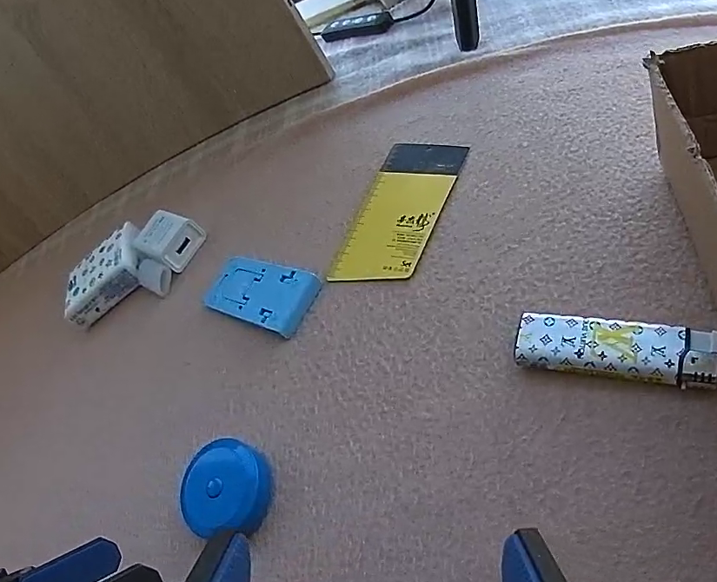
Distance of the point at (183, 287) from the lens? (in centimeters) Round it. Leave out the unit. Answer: 35
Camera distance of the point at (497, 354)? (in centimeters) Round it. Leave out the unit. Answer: 22
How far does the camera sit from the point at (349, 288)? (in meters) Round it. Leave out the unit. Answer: 0.27
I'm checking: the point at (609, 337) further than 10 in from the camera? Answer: no
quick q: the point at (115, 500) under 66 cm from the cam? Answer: yes
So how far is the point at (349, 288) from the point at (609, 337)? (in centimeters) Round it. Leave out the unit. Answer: 13
